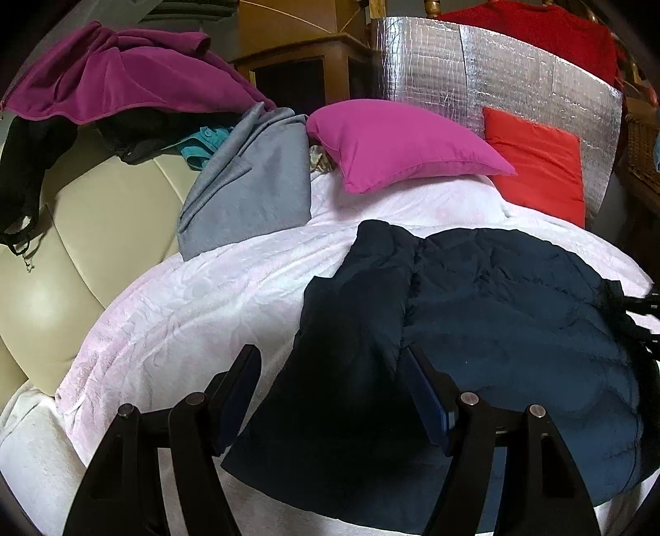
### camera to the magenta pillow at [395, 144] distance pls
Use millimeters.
356 millimeters

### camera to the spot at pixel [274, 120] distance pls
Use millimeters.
499 millimeters

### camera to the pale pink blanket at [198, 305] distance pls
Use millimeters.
300 millimeters

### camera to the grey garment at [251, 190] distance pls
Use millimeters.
437 millimeters

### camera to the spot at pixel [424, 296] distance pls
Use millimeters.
195 millimeters

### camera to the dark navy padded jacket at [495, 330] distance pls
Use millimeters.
154 millimeters

